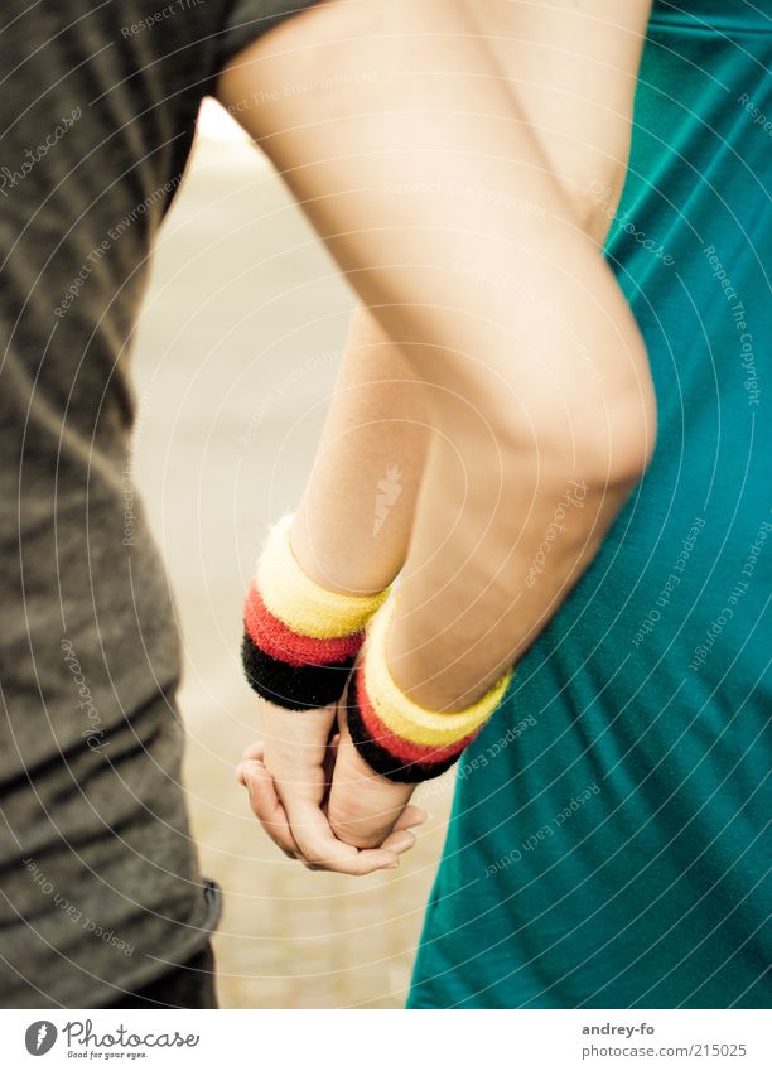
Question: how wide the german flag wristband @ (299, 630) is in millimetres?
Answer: 90 mm

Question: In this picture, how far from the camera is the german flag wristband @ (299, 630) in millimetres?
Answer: 829 mm

